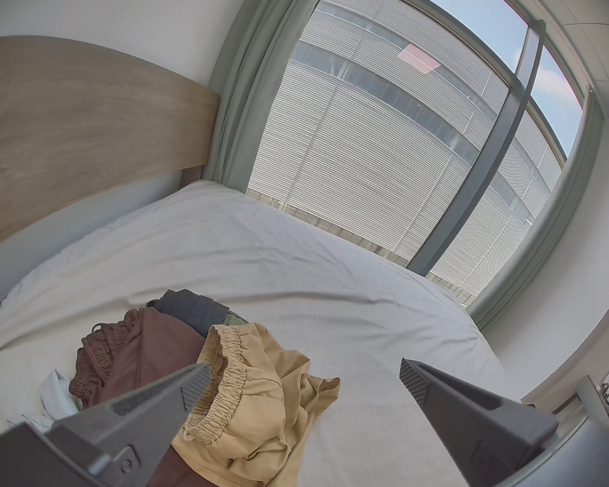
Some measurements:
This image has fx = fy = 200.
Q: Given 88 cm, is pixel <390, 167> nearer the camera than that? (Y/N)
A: N
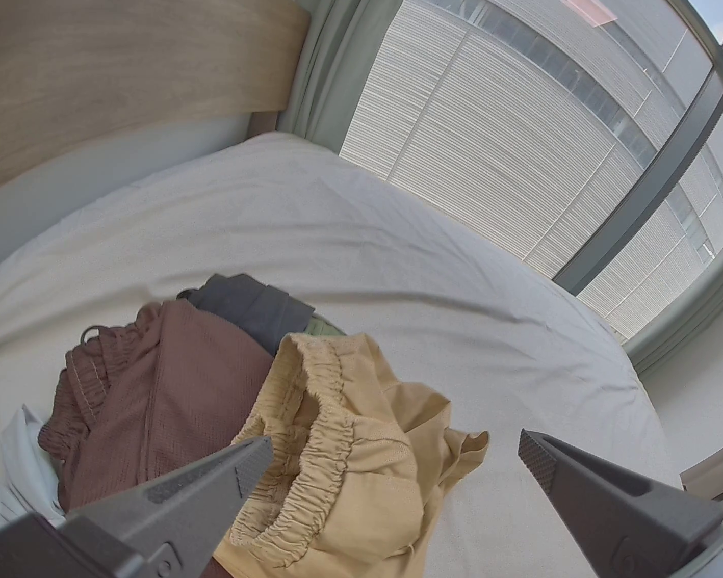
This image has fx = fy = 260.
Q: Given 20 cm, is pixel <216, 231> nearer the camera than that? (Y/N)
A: N
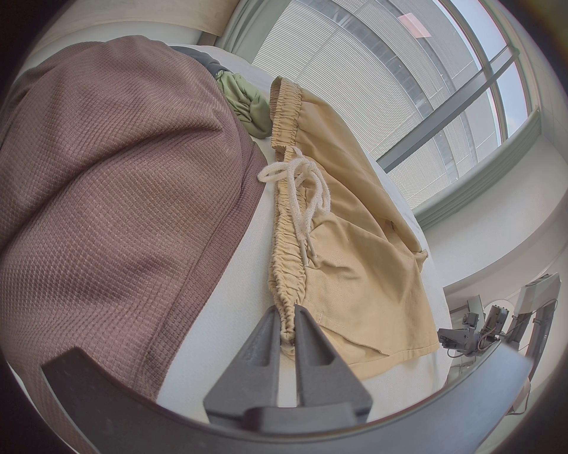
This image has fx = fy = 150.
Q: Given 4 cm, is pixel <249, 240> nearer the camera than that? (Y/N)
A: N
